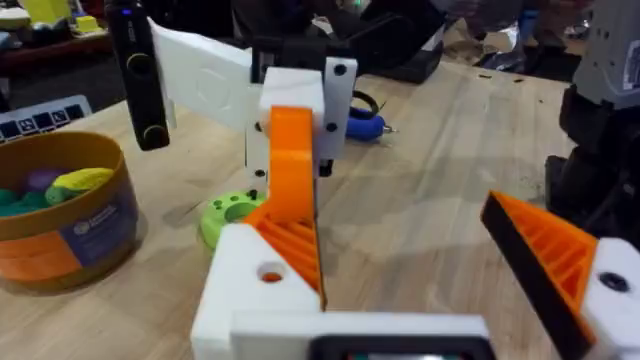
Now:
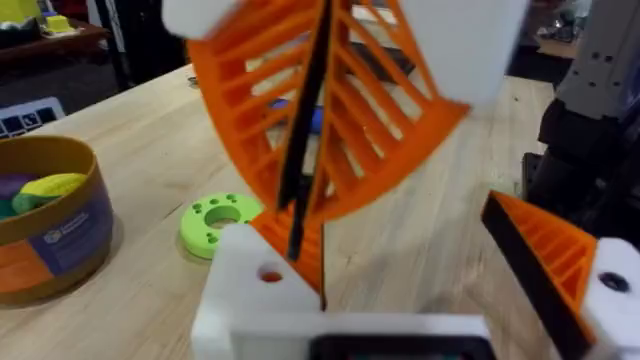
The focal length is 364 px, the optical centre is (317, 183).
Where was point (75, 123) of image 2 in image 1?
[100, 121]
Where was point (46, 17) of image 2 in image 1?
[76, 17]
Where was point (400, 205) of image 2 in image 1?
[418, 206]
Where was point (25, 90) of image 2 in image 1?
[54, 88]
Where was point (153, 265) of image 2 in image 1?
[175, 259]
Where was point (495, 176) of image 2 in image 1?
[517, 178]
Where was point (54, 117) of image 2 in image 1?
[82, 114]
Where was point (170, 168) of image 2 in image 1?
[192, 165]
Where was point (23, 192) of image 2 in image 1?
[55, 185]
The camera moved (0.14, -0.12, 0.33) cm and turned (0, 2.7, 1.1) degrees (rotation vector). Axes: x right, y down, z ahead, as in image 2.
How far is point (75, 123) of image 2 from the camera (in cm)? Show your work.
Same point in image 1: (100, 121)
Lens distortion: small
Corrected for the turn = (100, 121) rotated by (0, -2.7, -1.1) degrees = (75, 124)
Shift in y = 124 − 123 = 1 px, too small to triangulate
Estimated depth ≈ 58.0 cm
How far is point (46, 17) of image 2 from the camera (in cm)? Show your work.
Same point in image 1: (76, 17)
Lens distortion: small
Corrected for the turn = (76, 17) rotated by (0, -2.7, -1.1) degrees = (47, 16)
Shift in x = 47 − 46 = 1 px, too small to triangulate
Estimated depth ≈ 132.3 cm
